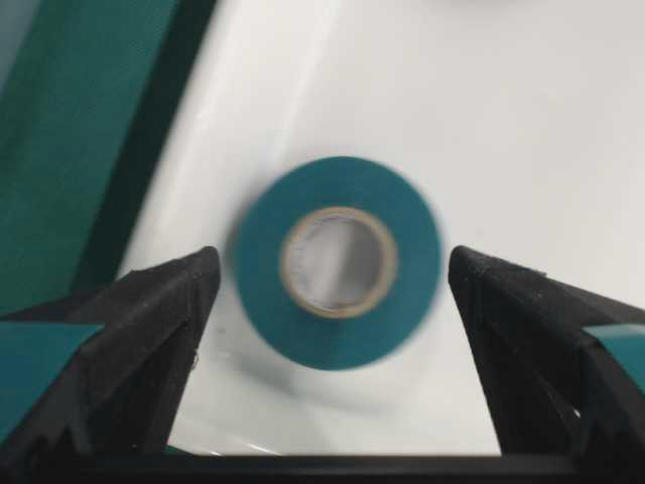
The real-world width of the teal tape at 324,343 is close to 3 in.
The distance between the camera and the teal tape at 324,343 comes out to 8 in.
